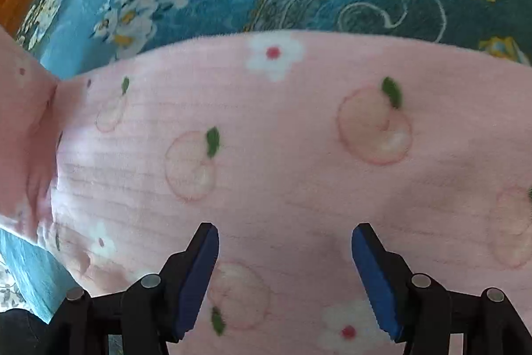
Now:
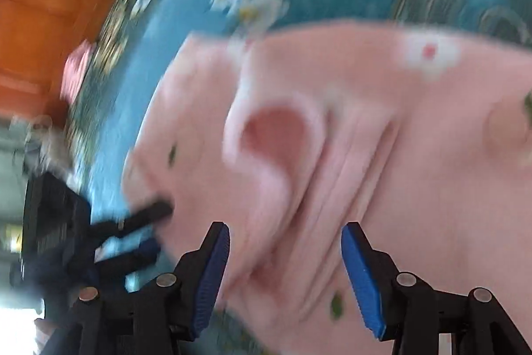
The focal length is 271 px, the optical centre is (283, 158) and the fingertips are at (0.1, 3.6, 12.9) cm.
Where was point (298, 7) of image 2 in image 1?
[165, 28]
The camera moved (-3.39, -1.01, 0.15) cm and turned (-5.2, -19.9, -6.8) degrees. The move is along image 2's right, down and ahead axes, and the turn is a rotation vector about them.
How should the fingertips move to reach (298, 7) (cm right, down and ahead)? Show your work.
Same point in image 1: (165, 28)
Lens distortion: too large to triangulate
Depth by eye ≈ 24.2 cm
Right of the camera ≈ 1.6 cm
Down from the camera ≈ -15.3 cm
Offset = (right, down, depth) - fingertips = (1.6, -15.3, 24.2) - (0.1, 3.6, 12.9) = (1.5, -18.9, 11.3) cm
Between the fingers? no
